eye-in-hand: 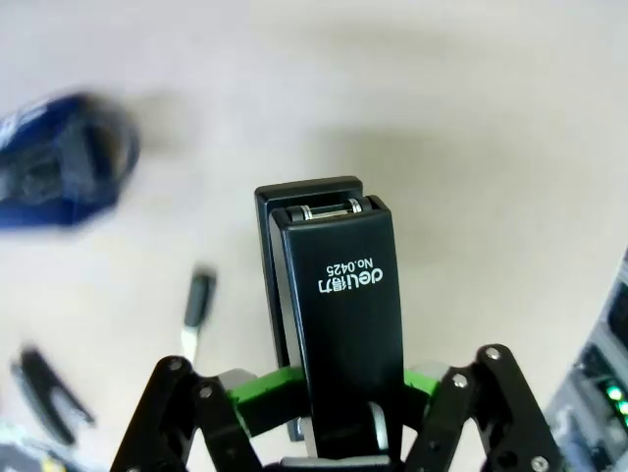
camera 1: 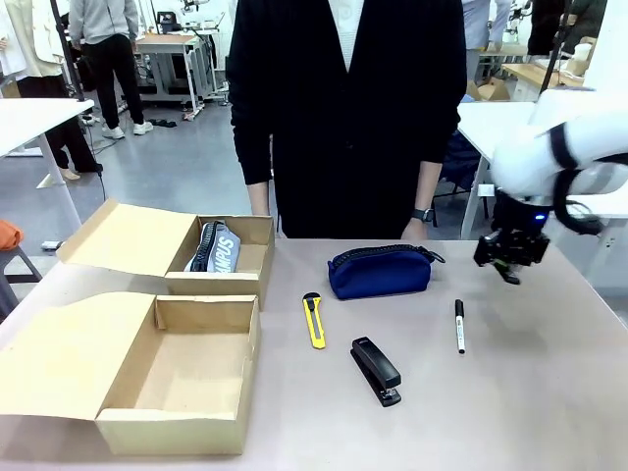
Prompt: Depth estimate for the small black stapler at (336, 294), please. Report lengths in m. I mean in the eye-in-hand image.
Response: Estimated at 0.098 metres.

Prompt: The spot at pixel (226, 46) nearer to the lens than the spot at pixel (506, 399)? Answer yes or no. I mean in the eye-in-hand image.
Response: no

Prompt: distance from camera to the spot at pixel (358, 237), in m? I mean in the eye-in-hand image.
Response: Maybe 0.098 metres.

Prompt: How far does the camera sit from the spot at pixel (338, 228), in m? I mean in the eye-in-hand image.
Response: Roughly 0.096 metres from the viewpoint.

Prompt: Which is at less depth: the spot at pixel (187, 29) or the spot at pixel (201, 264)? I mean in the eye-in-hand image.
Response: The spot at pixel (187, 29) is in front.

